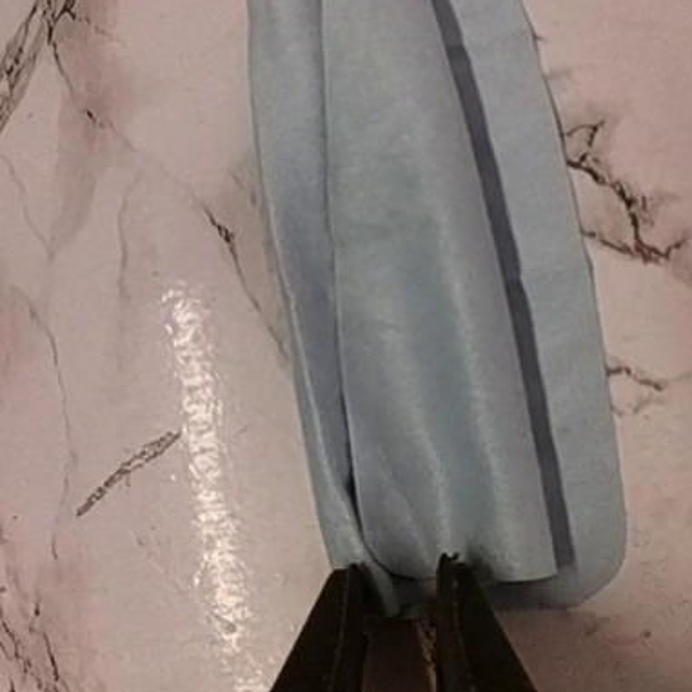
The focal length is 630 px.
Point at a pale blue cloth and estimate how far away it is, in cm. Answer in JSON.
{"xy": [449, 355], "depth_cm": 10.0}
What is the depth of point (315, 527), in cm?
10.3
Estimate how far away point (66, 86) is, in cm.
14.3
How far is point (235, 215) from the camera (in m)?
0.123
